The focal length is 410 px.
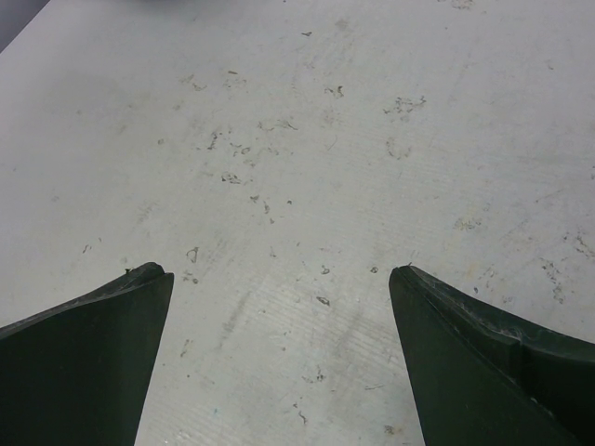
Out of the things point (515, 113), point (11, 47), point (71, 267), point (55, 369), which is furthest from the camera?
point (11, 47)

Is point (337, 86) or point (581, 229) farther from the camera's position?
point (337, 86)

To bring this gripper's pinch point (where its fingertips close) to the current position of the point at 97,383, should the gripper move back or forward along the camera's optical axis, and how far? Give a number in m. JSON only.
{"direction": "back", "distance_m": 0.057}

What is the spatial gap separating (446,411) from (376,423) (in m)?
0.180

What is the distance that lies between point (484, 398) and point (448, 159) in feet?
0.922

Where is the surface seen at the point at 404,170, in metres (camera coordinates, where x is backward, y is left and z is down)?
(-0.339, -0.089, -0.044)

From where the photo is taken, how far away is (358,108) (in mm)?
379

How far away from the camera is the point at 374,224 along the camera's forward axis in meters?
0.323

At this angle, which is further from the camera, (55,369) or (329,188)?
(329,188)

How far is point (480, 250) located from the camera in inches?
11.63

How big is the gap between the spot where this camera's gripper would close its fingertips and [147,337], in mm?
50

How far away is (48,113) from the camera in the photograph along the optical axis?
48.3 cm

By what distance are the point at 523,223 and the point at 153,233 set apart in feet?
1.003

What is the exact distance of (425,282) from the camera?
0.122 meters

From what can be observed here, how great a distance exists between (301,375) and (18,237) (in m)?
0.327

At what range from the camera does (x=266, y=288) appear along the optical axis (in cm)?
31.8

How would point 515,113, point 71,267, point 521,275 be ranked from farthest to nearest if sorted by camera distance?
point 71,267 → point 515,113 → point 521,275

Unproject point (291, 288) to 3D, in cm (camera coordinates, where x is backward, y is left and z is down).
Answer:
(-31.4, 0.5, 5.1)

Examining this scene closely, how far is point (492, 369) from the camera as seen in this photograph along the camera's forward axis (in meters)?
0.079

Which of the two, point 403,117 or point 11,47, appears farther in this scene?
point 11,47

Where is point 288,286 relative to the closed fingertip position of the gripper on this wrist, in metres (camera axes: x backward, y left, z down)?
(-0.166, 0.000, 0.032)

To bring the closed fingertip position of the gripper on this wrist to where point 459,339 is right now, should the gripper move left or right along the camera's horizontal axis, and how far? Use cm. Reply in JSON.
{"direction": "right", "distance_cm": 4.4}

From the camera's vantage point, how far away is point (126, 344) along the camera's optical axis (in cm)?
10.9

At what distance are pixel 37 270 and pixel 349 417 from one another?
316 mm

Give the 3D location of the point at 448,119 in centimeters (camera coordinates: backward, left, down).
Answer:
(-35.2, -13.1, -9.0)

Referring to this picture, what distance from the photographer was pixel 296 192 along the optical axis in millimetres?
352

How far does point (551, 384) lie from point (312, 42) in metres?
0.432
